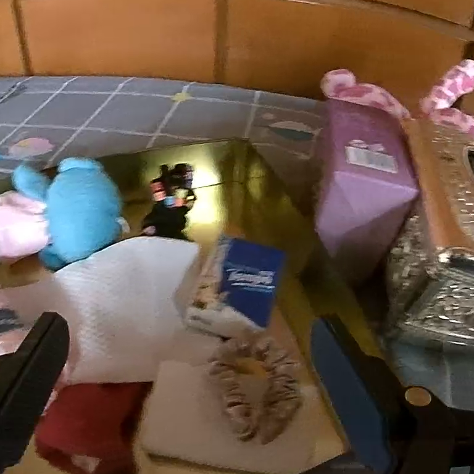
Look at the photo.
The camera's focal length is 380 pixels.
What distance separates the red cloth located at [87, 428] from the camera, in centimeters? It's roughly 17.3 centimeters from the lens.
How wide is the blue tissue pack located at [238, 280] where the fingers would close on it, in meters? About 0.053 meters, judging by the image.
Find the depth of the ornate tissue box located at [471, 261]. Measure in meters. Looks like 0.171 meters.
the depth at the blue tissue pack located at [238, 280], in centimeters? Close to 25.0 centimeters.
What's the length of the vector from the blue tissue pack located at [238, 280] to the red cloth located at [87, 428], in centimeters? I'd say 13.5 centimeters.
